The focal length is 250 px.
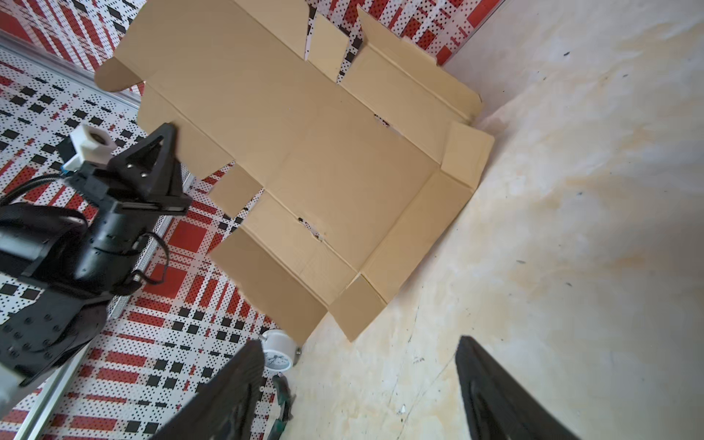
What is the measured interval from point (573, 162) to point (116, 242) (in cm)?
45.4

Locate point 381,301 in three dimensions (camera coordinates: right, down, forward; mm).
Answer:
(26, 87, 265)

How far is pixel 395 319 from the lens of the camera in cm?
29.5

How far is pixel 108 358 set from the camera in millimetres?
545

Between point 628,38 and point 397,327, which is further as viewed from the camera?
point 397,327

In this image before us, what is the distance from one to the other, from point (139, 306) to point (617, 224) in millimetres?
833

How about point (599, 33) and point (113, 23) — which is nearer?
point (599, 33)

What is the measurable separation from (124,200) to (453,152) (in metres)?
0.358

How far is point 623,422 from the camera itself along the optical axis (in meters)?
0.117

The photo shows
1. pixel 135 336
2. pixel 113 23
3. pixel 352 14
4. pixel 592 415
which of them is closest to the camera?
pixel 592 415

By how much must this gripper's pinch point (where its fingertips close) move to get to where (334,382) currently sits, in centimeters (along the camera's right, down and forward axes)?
(-3.2, 18.6, 27.6)

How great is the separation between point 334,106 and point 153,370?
70.0cm

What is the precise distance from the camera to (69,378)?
0.505 m

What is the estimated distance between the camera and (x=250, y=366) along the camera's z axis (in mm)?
82

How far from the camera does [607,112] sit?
0.169 meters

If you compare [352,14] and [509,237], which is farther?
[352,14]

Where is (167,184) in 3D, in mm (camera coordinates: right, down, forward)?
(-232, -35, 302)

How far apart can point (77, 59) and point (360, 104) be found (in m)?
0.756

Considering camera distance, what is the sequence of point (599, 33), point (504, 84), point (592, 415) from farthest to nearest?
1. point (504, 84)
2. point (599, 33)
3. point (592, 415)

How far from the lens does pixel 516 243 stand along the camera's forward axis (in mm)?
195

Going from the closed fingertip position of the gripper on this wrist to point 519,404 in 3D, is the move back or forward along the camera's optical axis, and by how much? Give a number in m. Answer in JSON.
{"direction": "back", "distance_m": 0.030}

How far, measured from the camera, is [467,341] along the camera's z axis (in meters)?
0.092

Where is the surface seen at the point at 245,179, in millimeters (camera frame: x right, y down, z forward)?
(-127, -37, 282)

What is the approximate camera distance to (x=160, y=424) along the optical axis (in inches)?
21.63

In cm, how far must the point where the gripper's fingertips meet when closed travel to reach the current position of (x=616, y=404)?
13.6

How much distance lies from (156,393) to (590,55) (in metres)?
0.891

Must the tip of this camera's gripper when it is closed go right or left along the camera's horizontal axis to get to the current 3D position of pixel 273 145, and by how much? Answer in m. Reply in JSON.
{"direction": "left", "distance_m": 0.093}
